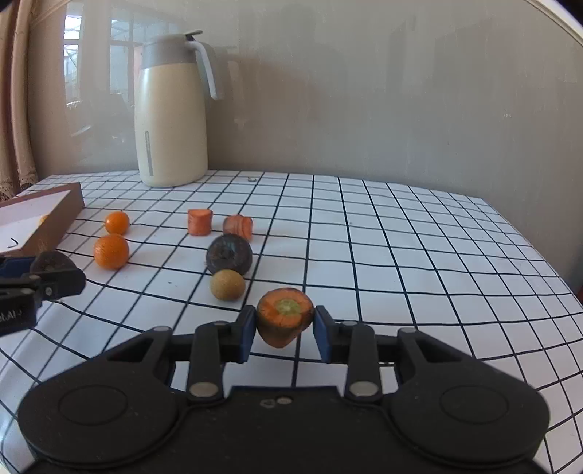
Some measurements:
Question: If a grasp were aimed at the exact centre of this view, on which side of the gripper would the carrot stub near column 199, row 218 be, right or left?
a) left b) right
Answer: a

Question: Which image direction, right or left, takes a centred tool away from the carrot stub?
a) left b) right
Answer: b

